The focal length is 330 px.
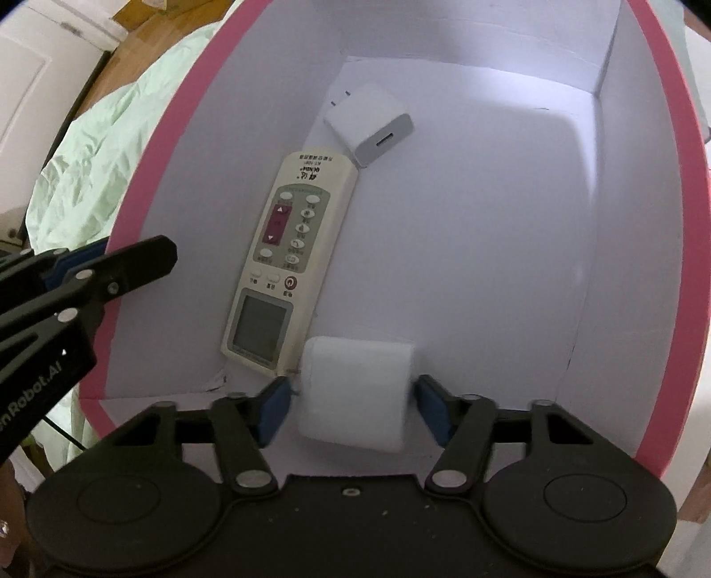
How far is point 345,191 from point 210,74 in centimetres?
10.1

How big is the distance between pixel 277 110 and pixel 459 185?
119 mm

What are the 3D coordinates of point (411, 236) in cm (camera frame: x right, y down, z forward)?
(3.3, -3.8, 17.4)

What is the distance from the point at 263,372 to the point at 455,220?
137 millimetres

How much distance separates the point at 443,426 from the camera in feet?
0.306

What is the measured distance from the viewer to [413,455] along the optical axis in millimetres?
152

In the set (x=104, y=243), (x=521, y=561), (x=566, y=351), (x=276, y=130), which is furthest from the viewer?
(x=276, y=130)

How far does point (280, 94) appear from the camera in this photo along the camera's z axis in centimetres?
17.2

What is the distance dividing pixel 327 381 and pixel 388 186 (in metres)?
0.117

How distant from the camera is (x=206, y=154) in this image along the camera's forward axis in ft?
0.474

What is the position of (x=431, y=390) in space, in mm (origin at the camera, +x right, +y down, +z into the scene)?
(28, 29, 110)

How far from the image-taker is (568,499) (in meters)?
0.043

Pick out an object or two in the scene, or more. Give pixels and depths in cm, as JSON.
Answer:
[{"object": "remote", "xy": [288, 249], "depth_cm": 18.5}, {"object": "box", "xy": [146, 178], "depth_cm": 11.9}, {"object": "white block", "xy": [355, 400], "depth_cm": 12.5}, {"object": "charger", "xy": [369, 129], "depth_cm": 17.2}]

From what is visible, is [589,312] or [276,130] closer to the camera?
[589,312]

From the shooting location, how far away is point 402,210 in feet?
0.581

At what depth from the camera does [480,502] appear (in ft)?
0.164

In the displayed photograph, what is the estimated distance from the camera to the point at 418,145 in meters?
0.179

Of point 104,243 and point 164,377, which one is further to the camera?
point 164,377
